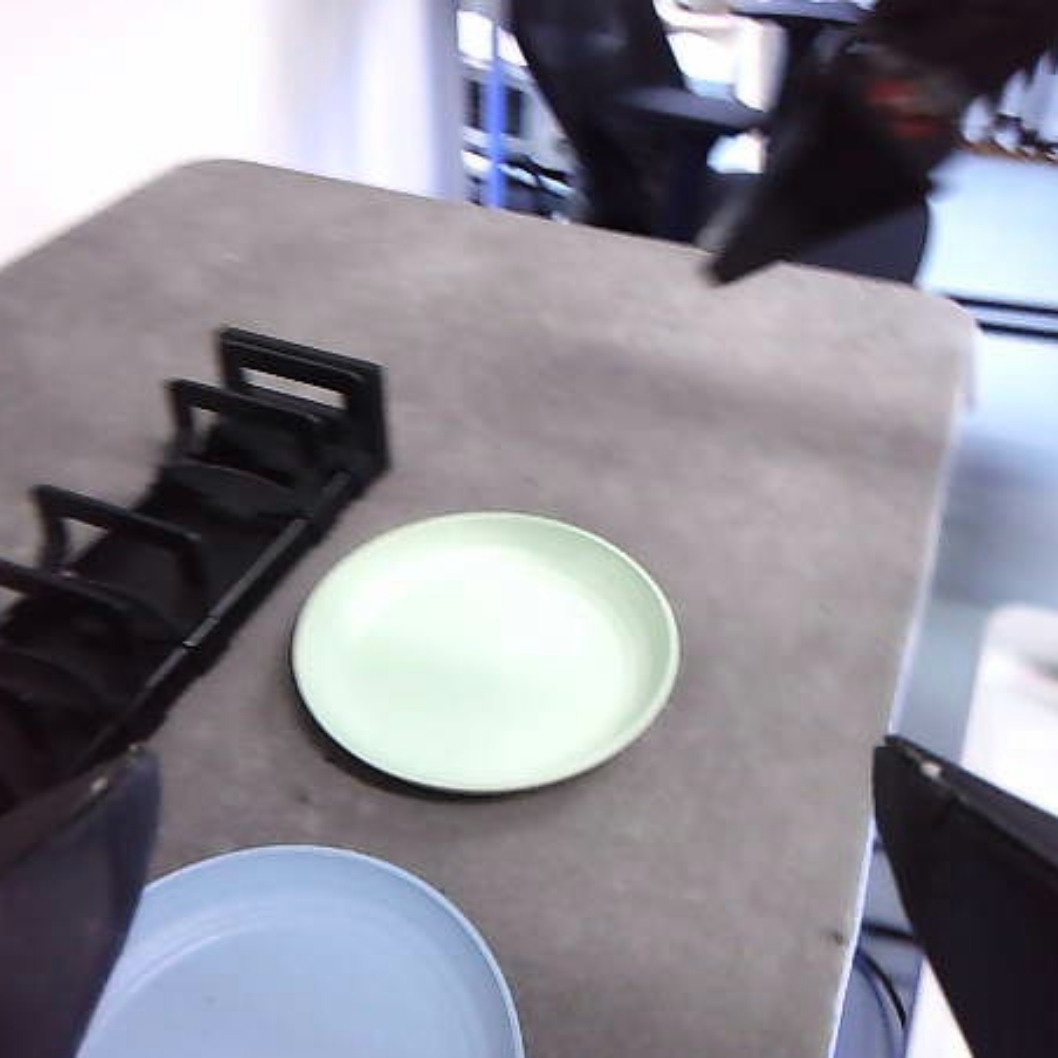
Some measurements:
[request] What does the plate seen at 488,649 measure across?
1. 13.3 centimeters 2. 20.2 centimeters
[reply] 2
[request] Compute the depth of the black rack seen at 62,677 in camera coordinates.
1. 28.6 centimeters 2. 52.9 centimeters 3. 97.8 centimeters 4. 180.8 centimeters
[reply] 2
